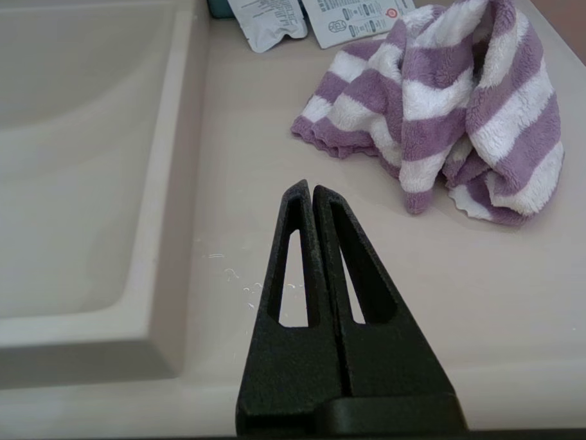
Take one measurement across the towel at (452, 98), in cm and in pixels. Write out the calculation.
True span ≈ 17.5 cm
Opposite edges: (368, 41), (560, 172)
Span in the image = √((560 − 368)² + (172 − 41)²) = 232 px
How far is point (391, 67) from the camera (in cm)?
28.9
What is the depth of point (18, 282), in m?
0.324
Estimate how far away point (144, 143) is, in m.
0.363
